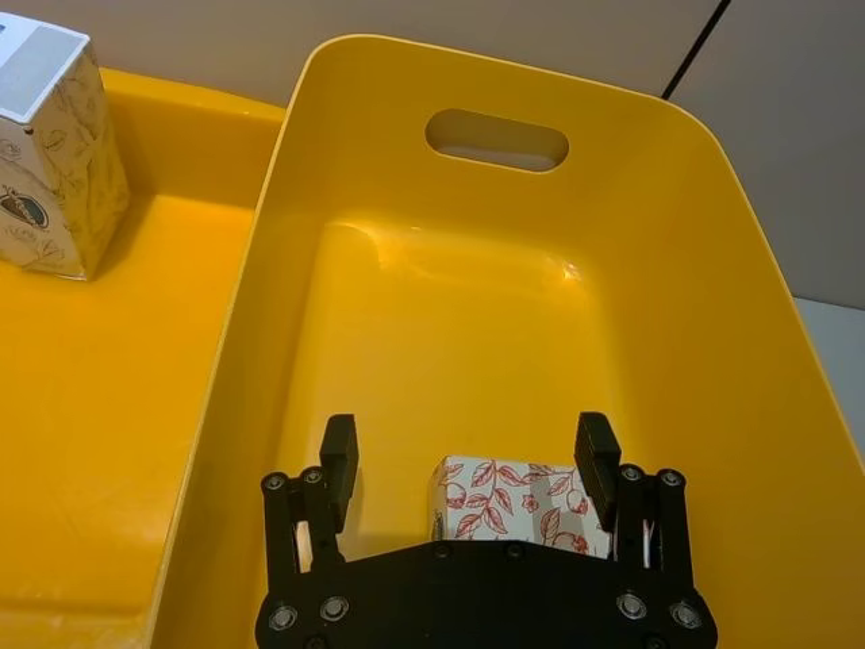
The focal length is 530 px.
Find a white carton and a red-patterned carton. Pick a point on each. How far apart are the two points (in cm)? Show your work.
White carton: pixel (64, 195), depth ≈ 22.6 cm
Red-patterned carton: pixel (481, 496), depth ≈ 22.7 cm
Difference in the image plane ≈ 22.1 cm
Depth difference = 22.7 − 22.6 = 0.1 cm
Total distance = √(difference in the image plane² + depth difference²) = √(22.1² + 0.1²) = 22.1 cm
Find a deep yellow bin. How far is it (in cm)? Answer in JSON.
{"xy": [461, 303], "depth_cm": 31.9}
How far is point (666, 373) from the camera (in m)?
0.27
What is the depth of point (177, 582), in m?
0.13
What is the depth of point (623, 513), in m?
0.14
